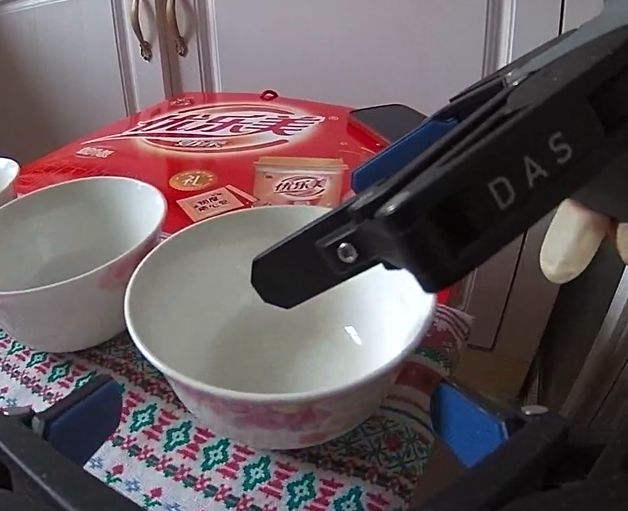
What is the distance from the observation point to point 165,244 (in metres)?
0.186

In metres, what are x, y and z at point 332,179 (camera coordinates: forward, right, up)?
(0.406, 0.016, 0.063)

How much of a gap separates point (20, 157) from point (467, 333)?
3.648ft

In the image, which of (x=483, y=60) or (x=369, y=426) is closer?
(x=369, y=426)

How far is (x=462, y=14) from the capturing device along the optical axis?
55.3 centimetres

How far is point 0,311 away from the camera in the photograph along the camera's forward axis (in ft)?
0.573

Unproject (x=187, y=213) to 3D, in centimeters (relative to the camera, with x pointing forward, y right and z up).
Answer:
(35.4, -9.2, 3.1)

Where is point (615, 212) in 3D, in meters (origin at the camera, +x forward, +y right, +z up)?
(0.131, 0.093, 0.013)

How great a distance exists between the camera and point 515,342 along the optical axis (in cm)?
80.5

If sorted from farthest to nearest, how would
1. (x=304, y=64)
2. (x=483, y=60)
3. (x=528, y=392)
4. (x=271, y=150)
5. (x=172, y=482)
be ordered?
(x=528, y=392) → (x=304, y=64) → (x=483, y=60) → (x=271, y=150) → (x=172, y=482)

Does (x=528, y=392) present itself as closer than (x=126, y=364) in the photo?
No

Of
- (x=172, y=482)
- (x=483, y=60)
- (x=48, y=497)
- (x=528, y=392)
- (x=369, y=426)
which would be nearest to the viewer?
(x=48, y=497)

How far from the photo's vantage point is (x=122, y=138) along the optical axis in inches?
19.04

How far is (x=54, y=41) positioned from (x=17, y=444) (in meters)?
0.933

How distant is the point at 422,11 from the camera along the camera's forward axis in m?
0.569

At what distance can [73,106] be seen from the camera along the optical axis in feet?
2.786

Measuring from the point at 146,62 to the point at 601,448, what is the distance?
0.814 m

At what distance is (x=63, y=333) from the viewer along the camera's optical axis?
190mm

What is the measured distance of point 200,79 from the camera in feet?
2.423

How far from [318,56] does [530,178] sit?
61.9cm

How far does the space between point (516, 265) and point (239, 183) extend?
1.688ft

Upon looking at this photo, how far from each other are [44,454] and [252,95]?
1.894ft
